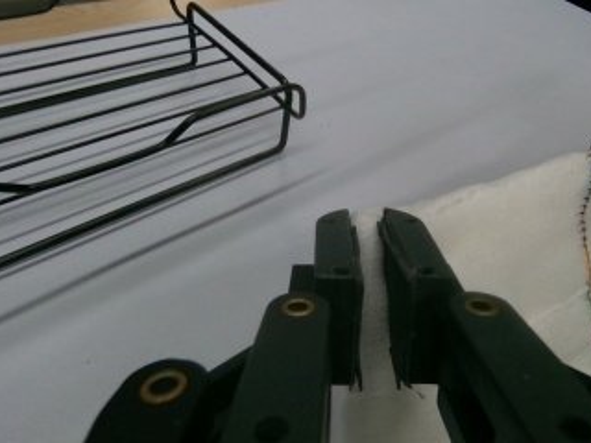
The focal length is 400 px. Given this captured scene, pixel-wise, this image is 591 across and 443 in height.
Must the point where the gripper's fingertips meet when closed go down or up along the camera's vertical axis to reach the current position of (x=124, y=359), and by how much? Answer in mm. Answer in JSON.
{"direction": "down", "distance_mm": 45}

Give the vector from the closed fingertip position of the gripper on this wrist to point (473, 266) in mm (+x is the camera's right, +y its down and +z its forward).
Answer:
(33, 5, -2)

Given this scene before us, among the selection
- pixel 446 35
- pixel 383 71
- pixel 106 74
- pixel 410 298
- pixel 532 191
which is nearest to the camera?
pixel 410 298

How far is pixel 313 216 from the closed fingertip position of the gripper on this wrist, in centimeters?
9.8

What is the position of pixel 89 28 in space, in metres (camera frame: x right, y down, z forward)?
(-0.170, -0.160, 0.344)

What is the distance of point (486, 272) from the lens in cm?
11.2

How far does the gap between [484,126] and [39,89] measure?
0.296 m

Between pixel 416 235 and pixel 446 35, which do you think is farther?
pixel 446 35

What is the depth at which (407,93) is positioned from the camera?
298mm

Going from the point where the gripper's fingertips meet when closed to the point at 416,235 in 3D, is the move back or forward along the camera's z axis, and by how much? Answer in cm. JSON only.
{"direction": "back", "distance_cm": 2.3}

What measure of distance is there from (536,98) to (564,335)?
10.24 inches

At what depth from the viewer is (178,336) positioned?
163 mm

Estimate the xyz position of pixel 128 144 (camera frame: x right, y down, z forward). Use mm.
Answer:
(-94, -43, 234)

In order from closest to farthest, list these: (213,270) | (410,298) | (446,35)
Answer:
(410,298) → (213,270) → (446,35)

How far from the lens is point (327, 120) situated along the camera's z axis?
26.5 cm

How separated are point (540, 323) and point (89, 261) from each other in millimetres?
178

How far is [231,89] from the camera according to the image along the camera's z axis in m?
0.279

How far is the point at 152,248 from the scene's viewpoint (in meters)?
0.190

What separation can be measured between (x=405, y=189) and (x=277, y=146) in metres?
0.079

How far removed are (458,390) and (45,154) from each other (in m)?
0.234

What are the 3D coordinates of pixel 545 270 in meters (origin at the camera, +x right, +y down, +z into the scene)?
(0.077, 0.015, 0.117)

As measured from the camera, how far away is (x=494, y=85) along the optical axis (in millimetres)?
318

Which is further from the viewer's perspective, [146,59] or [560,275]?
[146,59]

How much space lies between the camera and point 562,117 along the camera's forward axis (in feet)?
0.973

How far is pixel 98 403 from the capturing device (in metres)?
0.146

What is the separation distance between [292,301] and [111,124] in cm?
21.5
